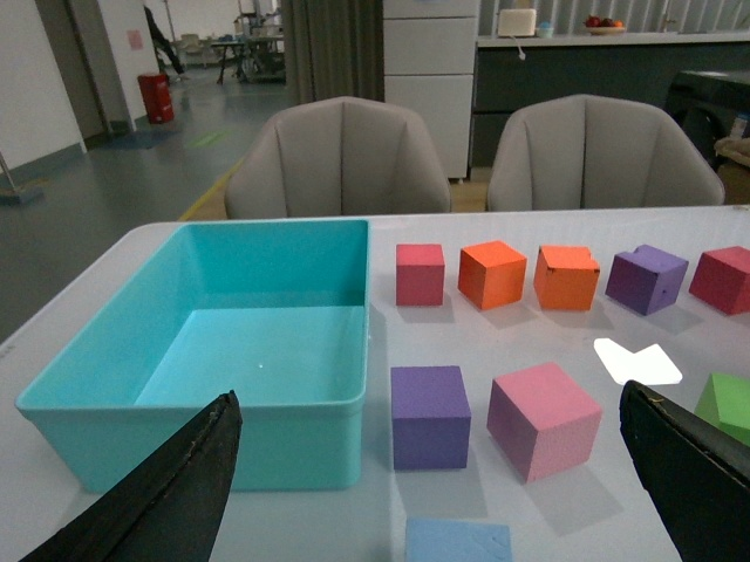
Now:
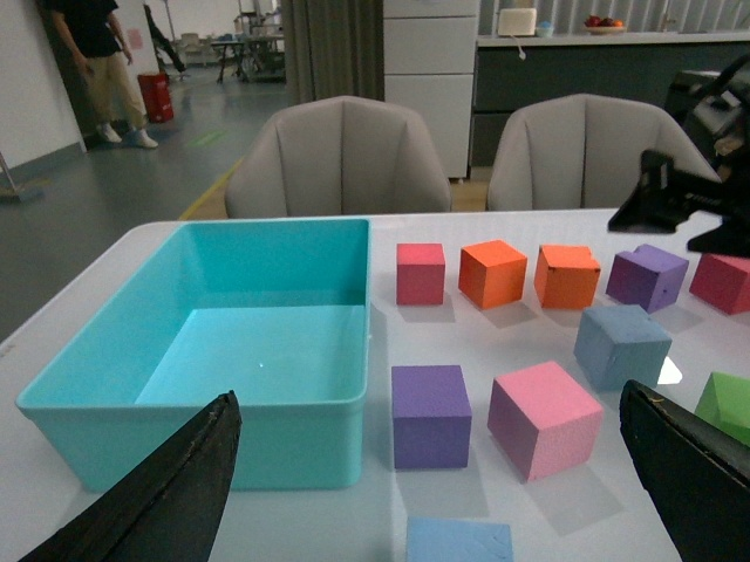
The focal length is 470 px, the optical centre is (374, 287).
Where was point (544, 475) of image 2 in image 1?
[543, 476]
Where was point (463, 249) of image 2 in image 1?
[462, 250]
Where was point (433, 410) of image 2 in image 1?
[432, 411]
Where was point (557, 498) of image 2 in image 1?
[556, 498]
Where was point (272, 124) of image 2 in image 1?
[272, 125]
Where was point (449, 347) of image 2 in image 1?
[448, 347]
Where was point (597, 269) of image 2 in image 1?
[596, 270]
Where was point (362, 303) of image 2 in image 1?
[362, 304]
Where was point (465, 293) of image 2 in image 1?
[465, 294]
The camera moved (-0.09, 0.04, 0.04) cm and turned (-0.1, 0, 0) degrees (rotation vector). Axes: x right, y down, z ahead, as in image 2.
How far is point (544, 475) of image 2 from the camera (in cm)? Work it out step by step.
Match in image 1: (543, 476)
Lens distortion: small
With the camera's turn undone = (543, 476) rotated by (0.1, 0, 0) degrees = (543, 475)
Disparity in x = 543 − 544 = -1 px, too small to triangulate
Depth by eye ≈ 36.7 cm
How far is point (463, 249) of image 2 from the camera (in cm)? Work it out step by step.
Match in image 1: (462, 250)
Lens distortion: small
With the camera's turn undone = (462, 250) rotated by (0.1, 0, 0) degrees = (462, 249)
Disparity in x = 462 − 463 = -1 px, too small to triangulate
Depth by eye ≈ 58.9 cm
